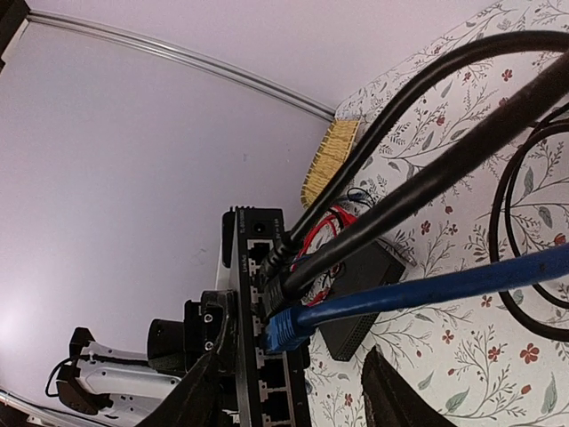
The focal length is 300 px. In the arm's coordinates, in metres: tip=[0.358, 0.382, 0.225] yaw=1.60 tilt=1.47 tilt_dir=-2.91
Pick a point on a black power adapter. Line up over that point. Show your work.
Black power adapter: pixel (372, 267)
Spot straight below the gripper: (541, 371)
Gap right in the image ≈ -0.126 m
Gap up in the image ≈ 0.210 m
Image right, in the arm's axes = (cos(yaw), sin(yaw)) = (cos(1.60), sin(1.60)) = (-0.029, 1.000)
Image up, in the arm's axes = (-sin(yaw), cos(yaw)) = (-1.000, -0.029)
Move = gap right · image right + gap up · image up = -0.126 · (-0.029, 1.000) + 0.210 · (-1.000, -0.029) = (-0.206, -0.132) m
Target = tip + move = (0.358, 0.382) + (-0.206, -0.132) = (0.152, 0.250) m
Length of the move = √((-0.206)² + (-0.132)²) = 0.245 m
Already lined up (within 0.02 m)? 0.245 ≥ 0.02, so no
